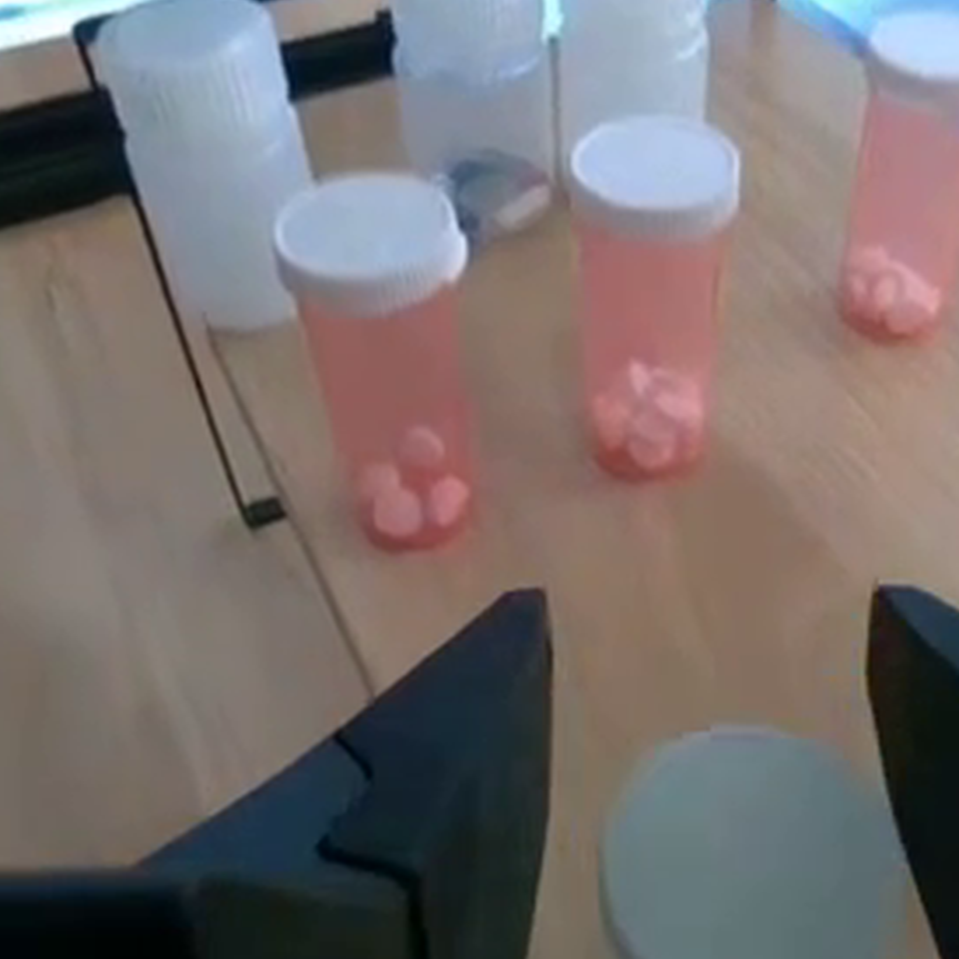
Q1. Suppose the white cap near 369,243 gets carried past the bottle near 943,54 to its far side. Would it go right or left across the image?
A1. right

Q2. Quick one: tapping the bottle near 943,54 to move it farther from the white cap near 369,243. right or left side, as seen in the image?
A2. left

